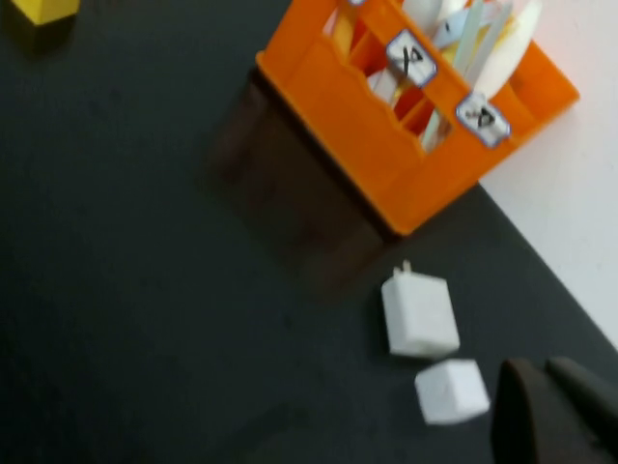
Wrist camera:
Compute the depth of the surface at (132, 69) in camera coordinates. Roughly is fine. 0.43 m
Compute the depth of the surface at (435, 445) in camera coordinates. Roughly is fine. 0.40 m
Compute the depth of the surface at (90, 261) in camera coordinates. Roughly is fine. 0.34 m
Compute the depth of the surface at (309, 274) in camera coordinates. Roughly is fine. 0.42 m
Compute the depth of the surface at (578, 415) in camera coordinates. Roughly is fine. 0.09 m
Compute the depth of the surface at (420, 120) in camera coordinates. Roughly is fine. 0.45 m
